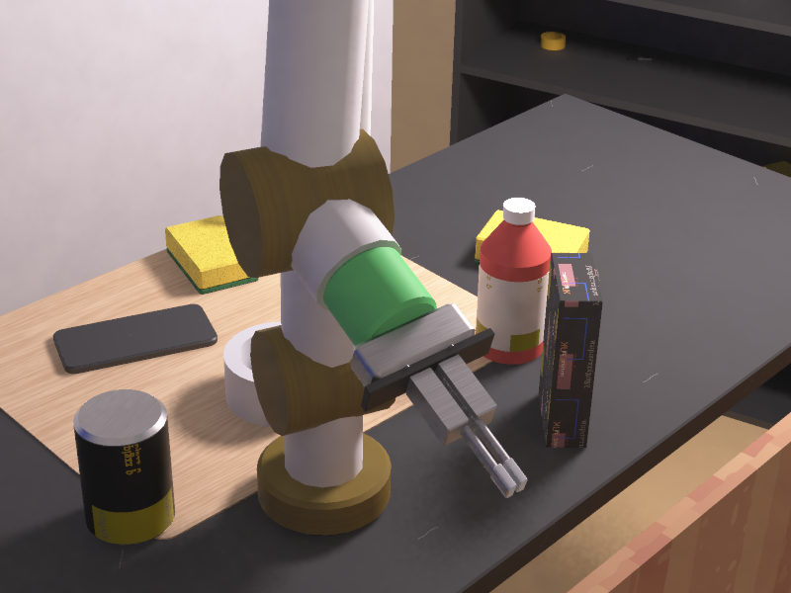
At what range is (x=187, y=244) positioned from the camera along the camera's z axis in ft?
5.022

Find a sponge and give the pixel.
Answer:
(206, 255)

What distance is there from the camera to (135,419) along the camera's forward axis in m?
1.135

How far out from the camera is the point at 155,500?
1.156 metres

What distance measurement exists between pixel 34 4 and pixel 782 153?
1.559 meters

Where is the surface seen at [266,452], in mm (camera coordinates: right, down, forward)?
(-110, 133, 1223)

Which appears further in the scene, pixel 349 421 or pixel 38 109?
pixel 38 109

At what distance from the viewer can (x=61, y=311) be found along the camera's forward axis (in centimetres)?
147.0

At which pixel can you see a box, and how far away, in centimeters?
(570, 349), 123.8 centimeters

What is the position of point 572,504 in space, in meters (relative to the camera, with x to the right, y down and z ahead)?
(0.152, 0.179, 1.228)

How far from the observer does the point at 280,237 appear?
929 mm

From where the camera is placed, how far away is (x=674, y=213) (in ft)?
5.502

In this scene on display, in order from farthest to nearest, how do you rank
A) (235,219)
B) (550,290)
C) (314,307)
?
(550,290), (314,307), (235,219)

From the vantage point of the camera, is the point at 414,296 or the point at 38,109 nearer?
the point at 414,296

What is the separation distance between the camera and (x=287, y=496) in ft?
3.853

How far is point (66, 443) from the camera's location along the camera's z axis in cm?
128.5

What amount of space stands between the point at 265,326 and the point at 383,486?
244 millimetres

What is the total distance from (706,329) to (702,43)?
136.0 cm

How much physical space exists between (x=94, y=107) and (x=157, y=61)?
0.109m
